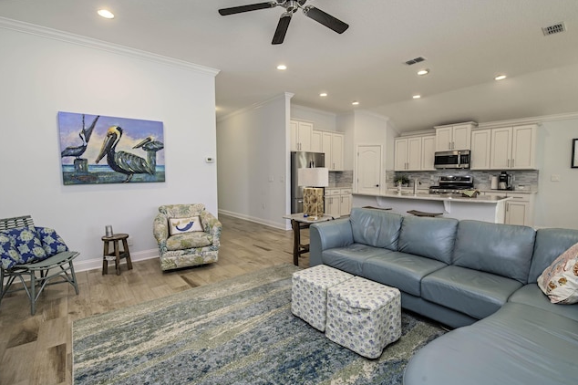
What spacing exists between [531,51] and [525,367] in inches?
174

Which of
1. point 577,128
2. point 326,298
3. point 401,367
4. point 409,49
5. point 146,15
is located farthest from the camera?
point 577,128

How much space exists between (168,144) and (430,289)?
3905 mm

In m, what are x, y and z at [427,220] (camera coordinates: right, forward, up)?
(1.44, 2.79, -0.29)

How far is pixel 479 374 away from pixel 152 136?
4.30 metres

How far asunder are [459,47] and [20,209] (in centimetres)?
593

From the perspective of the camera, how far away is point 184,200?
4347 millimetres

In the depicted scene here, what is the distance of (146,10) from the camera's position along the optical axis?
2818 mm

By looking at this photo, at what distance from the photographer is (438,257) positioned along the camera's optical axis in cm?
258

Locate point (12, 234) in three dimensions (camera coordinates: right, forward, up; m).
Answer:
(-2.69, 2.60, -0.40)

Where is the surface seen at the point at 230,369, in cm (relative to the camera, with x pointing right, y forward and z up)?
(-38, 174, -116)

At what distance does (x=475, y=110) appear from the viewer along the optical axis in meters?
6.06

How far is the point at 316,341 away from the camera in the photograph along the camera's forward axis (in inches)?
79.8

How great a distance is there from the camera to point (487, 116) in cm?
615

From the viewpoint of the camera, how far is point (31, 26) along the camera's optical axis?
308cm

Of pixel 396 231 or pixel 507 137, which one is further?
pixel 507 137

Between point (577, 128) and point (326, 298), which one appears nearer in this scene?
point (326, 298)

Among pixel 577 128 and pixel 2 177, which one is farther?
pixel 577 128

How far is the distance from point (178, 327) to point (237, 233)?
3.52m

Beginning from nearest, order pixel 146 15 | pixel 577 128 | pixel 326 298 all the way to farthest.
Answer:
pixel 326 298 → pixel 146 15 → pixel 577 128

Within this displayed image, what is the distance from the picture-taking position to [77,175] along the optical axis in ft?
11.3

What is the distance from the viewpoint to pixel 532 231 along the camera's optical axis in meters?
2.20

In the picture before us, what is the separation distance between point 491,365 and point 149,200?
13.7 ft
